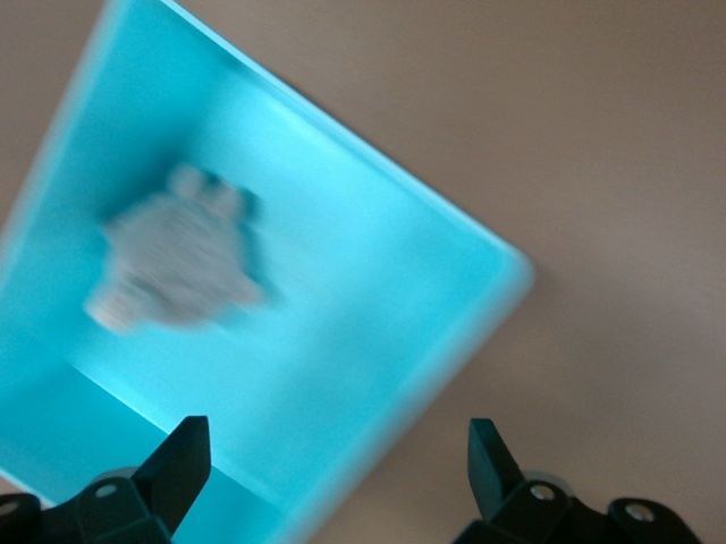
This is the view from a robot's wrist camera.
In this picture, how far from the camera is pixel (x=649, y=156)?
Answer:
288 millimeters
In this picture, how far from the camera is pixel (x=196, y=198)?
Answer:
306 millimeters
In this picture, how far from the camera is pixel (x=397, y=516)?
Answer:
383 millimeters
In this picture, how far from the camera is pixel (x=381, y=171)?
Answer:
310 millimeters
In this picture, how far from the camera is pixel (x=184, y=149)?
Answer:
325 millimeters
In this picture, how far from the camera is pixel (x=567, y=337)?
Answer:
325 millimeters
